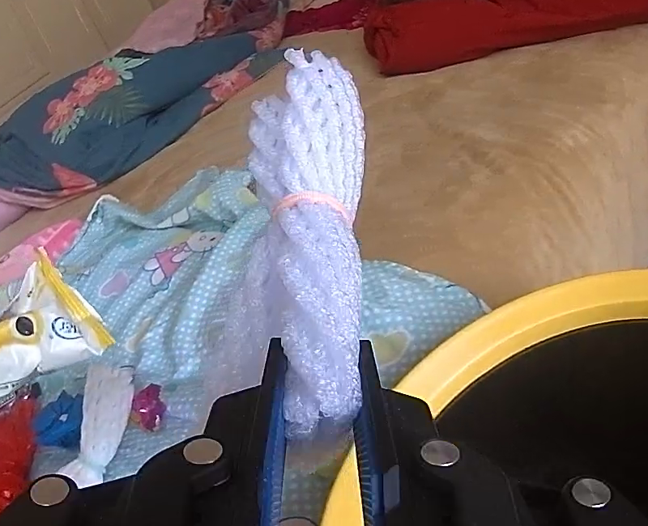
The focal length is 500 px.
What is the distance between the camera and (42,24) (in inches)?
91.06

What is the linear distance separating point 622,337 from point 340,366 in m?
0.208

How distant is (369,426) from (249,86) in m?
1.054

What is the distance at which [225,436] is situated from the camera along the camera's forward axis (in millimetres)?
86

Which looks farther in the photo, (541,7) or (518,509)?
(541,7)

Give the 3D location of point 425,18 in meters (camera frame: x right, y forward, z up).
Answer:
(0.150, 0.653, 0.356)

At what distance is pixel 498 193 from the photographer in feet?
1.285

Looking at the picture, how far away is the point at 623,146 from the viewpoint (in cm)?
43.6

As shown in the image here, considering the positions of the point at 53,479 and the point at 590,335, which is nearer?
the point at 53,479

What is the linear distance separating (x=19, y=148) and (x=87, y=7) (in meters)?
2.074

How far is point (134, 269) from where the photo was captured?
19.96 inches

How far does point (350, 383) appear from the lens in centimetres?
10.6

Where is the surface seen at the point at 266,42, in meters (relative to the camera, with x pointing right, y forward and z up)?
(-0.147, 1.183, 0.565)

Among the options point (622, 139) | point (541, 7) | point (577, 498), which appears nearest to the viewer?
point (577, 498)

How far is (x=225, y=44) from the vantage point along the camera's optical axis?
42.52 inches

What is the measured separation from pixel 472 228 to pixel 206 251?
0.256 metres

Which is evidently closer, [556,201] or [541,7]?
[556,201]

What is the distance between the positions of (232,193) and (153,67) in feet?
2.007

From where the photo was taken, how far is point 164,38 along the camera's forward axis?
1.229 metres

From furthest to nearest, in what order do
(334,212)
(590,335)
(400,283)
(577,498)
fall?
1. (400,283)
2. (590,335)
3. (334,212)
4. (577,498)

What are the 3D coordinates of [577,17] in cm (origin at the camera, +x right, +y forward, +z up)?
(34.2, 54.5, 32.4)

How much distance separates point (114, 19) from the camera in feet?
8.570

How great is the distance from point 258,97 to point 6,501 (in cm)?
83.2
